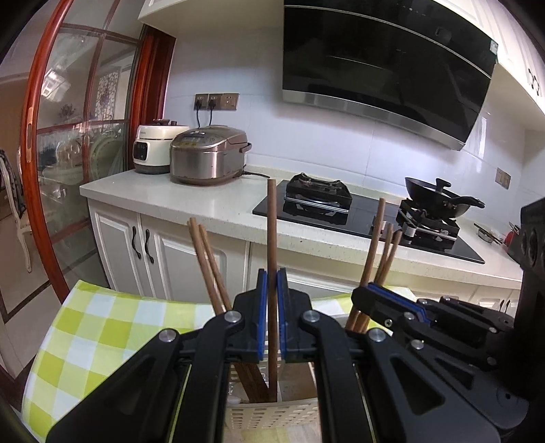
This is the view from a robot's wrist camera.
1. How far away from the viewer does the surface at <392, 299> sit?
The image puts the surface at <392, 299> at a depth of 114 millimetres.
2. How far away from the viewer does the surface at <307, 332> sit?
The image puts the surface at <307, 332> at a depth of 73 millimetres.
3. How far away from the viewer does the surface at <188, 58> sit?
The image puts the surface at <188, 58> at a depth of 873 millimetres.
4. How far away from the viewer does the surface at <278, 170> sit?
The image puts the surface at <278, 170> at a depth of 1003 millimetres.
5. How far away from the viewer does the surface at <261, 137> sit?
The image puts the surface at <261, 137> at a depth of 976 millimetres.
